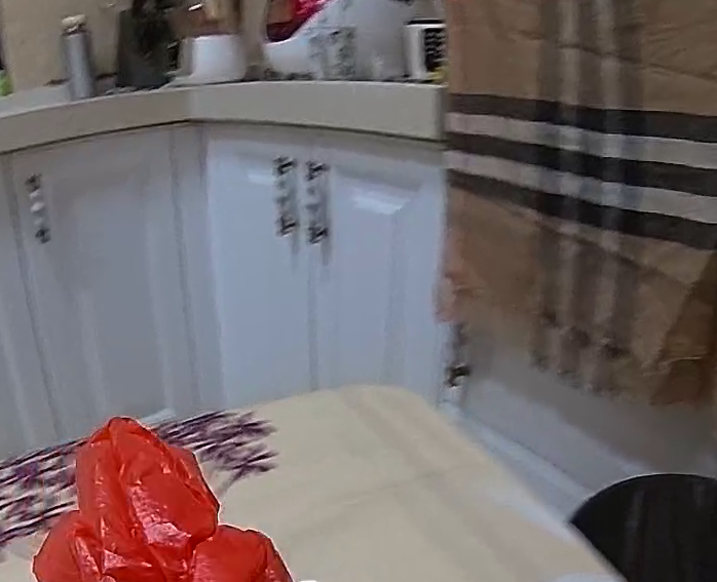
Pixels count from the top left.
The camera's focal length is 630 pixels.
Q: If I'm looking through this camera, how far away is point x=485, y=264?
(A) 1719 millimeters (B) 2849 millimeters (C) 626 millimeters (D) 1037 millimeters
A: (C)
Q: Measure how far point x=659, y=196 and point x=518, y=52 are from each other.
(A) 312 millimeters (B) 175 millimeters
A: (B)
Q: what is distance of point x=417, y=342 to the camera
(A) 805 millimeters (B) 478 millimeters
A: (A)
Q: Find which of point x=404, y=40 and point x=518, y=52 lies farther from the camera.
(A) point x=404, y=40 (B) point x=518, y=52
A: (A)
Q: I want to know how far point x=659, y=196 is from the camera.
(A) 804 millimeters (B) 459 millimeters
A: (B)
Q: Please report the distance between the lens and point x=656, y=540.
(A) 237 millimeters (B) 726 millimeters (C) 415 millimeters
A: (C)
